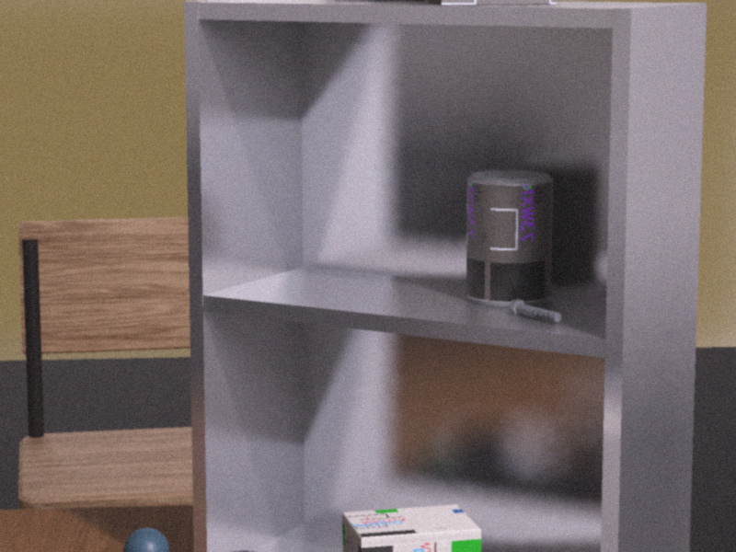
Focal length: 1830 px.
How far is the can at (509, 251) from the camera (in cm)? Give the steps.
Real span ≈ 11.6 cm
Opposite edges: (509, 170), (509, 304)
Span in the image = 304 − 170 = 134 px
Depth = focal length × real span ÷ span in the image = 1830 × 11.6 ÷ 134 = 158.4 cm
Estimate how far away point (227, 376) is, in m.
1.674
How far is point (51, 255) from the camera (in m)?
3.268
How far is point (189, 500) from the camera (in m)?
2.977
